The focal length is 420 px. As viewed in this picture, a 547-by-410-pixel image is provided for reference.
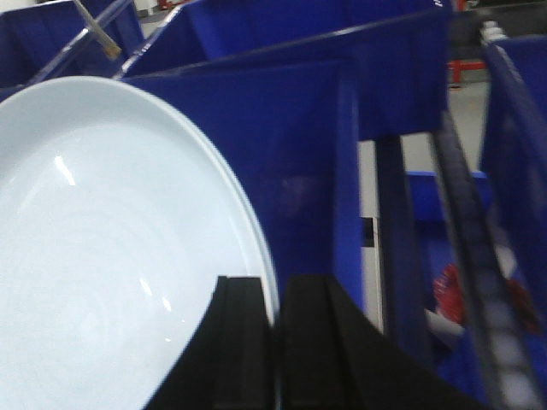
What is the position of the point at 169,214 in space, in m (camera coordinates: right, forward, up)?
(-0.040, 0.164, -0.009)

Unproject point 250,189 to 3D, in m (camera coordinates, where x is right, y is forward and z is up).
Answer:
(-0.032, 0.624, 0.004)

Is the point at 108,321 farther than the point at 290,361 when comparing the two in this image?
Yes

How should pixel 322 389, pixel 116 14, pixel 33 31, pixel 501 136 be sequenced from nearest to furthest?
pixel 322 389 < pixel 501 136 < pixel 116 14 < pixel 33 31

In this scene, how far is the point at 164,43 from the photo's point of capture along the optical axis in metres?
0.771

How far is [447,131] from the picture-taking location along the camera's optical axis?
0.648 metres

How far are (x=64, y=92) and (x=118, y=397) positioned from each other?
0.398 ft

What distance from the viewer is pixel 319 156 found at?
596 millimetres

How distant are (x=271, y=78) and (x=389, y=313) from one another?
31.1 centimetres

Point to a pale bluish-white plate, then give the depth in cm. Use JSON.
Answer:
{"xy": [102, 255], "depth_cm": 17.5}

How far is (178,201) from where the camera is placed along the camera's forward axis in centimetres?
16.2

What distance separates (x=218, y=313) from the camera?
0.324 ft

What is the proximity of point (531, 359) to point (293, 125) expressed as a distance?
0.368 meters

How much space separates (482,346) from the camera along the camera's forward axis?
409mm

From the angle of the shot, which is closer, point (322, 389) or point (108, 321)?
point (322, 389)

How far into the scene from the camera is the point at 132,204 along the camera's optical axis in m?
0.171

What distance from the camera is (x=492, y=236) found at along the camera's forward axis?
0.499 meters

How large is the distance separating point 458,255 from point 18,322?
45.1 cm
